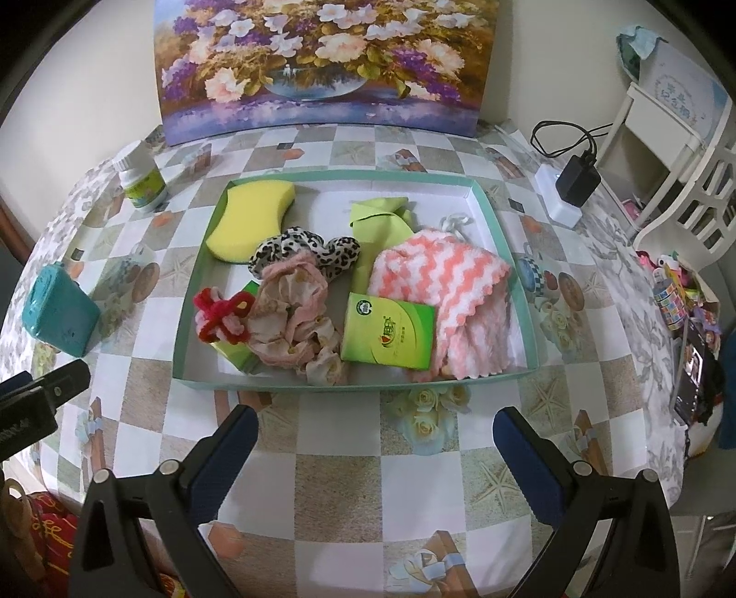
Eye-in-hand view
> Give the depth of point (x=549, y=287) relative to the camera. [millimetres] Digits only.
268
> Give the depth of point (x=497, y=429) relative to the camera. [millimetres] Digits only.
100
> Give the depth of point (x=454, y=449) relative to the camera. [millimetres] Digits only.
193
